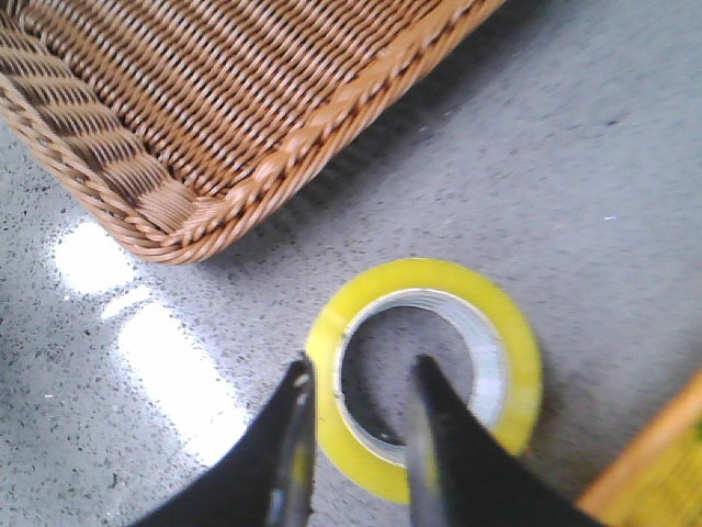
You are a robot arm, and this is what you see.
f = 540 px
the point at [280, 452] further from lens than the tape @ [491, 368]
No

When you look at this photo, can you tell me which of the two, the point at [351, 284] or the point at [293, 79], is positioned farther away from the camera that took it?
point at [293, 79]

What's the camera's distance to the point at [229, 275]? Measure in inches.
11.7

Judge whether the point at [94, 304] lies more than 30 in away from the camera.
No

